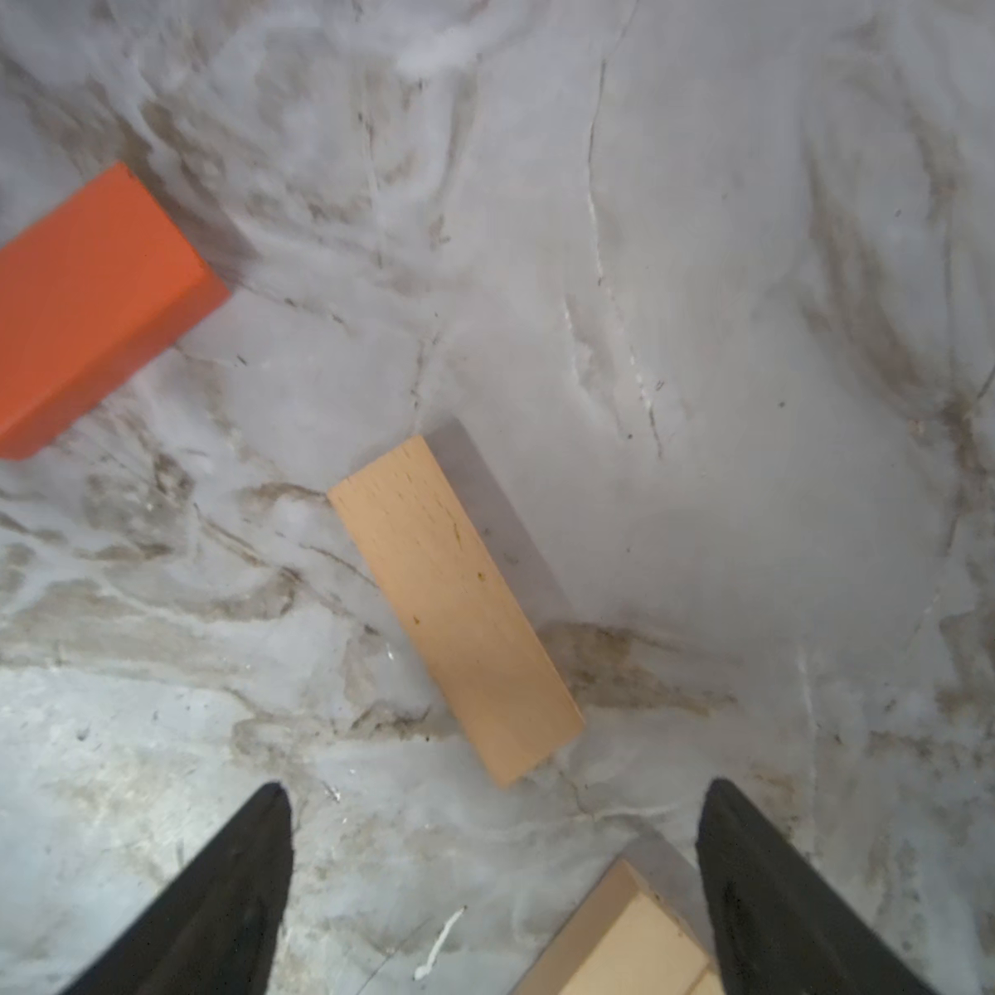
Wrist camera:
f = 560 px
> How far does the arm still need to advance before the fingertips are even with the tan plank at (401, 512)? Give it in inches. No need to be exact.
2 inches.
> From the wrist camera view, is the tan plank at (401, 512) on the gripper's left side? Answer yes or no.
Yes.
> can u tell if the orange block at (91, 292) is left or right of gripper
Left.
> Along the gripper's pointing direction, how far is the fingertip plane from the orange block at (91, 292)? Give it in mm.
64 millimeters.
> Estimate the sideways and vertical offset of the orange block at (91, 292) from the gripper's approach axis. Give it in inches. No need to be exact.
3 inches left / 3 inches up.
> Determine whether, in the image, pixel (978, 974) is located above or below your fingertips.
Below.
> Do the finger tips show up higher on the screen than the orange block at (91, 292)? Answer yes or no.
No.
